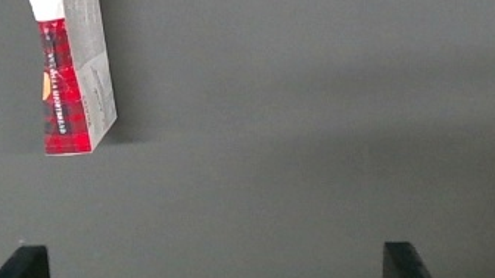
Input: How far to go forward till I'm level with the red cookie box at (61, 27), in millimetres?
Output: 315 millimetres
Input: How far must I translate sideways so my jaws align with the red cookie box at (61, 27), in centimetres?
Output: Left: 14.5 centimetres
